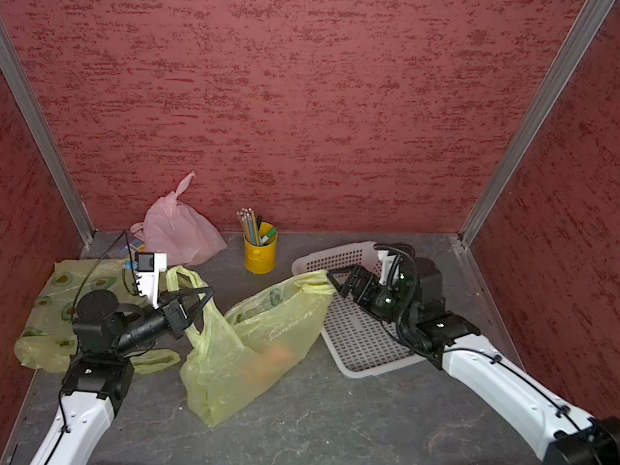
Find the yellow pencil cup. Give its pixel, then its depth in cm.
(257, 258), 107.8 cm
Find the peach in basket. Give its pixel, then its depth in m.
(256, 371), 0.771 m
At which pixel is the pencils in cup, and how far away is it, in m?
(256, 230), 1.058 m
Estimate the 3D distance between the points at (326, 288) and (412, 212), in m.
0.571
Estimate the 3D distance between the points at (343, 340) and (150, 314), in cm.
53.5
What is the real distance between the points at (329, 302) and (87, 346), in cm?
49.3
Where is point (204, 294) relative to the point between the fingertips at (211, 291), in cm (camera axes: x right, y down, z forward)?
-1.1, 0.5, -0.6
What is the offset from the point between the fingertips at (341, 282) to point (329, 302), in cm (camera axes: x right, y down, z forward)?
-2.0, 4.3, 2.5
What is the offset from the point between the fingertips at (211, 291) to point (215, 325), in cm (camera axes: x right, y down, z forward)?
0.6, 6.1, 0.7
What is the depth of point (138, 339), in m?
0.628
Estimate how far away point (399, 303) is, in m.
0.692
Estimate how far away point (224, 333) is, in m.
0.721
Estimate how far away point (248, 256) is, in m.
1.080
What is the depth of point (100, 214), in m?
1.214
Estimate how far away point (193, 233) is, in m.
1.057
